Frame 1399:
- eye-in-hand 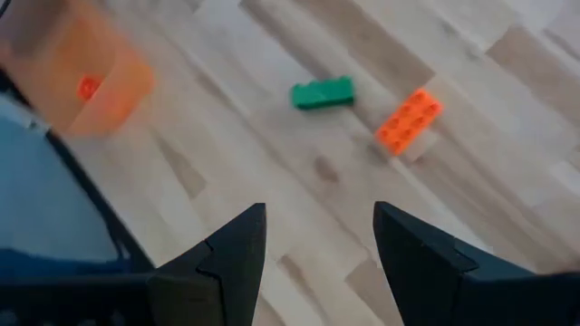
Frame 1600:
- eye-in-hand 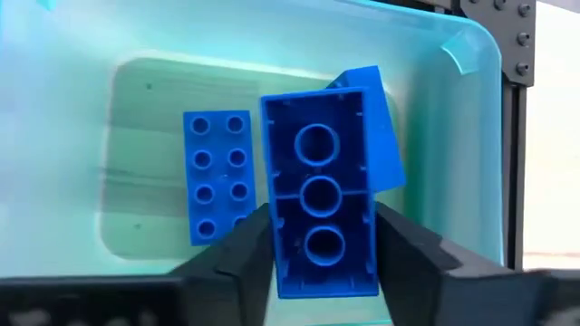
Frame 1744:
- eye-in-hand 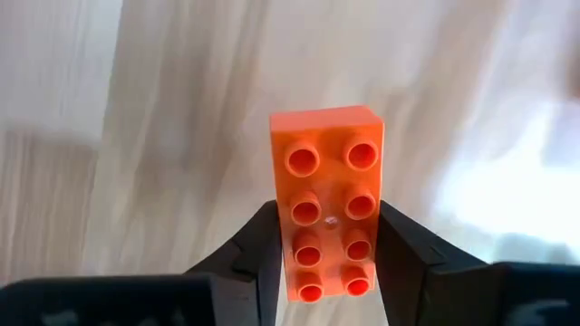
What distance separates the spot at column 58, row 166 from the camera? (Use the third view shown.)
~0.122 m.
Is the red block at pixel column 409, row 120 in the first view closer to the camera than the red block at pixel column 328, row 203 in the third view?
No.
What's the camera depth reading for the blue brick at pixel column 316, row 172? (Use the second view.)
~0.085 m.
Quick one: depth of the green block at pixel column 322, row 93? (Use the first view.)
~0.308 m.
